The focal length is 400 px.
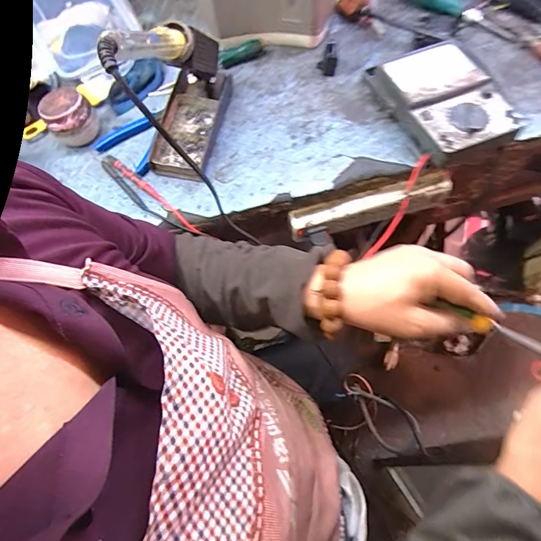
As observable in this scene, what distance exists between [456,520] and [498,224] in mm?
1141

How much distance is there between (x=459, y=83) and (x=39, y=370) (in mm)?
532

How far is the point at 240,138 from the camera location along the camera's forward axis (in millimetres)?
528

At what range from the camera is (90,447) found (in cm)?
19.1

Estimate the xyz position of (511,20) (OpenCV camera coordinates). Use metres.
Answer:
(0.358, -0.371, 0.589)

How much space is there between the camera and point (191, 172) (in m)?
0.494

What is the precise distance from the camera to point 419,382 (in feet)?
3.752

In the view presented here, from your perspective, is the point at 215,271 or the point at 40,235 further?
the point at 215,271

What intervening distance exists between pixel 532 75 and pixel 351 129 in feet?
0.913

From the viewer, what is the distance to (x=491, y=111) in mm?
473

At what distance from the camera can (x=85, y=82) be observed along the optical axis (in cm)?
56.1

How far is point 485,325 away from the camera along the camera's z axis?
382 mm

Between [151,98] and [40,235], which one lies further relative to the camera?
[151,98]

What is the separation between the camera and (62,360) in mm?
224

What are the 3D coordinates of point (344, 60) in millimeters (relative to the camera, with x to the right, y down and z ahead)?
(111, -318, 600)

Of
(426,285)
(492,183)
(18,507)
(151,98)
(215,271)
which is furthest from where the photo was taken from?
(492,183)

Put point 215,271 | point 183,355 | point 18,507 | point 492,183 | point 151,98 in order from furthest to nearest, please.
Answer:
point 492,183, point 151,98, point 215,271, point 183,355, point 18,507

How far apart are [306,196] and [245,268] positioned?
13.4 cm

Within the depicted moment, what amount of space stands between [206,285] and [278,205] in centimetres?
13.7

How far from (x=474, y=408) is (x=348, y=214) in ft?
2.986

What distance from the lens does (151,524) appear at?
17.7 cm

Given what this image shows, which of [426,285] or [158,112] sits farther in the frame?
[158,112]

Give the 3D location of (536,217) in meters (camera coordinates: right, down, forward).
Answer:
(0.800, -0.161, 1.196)
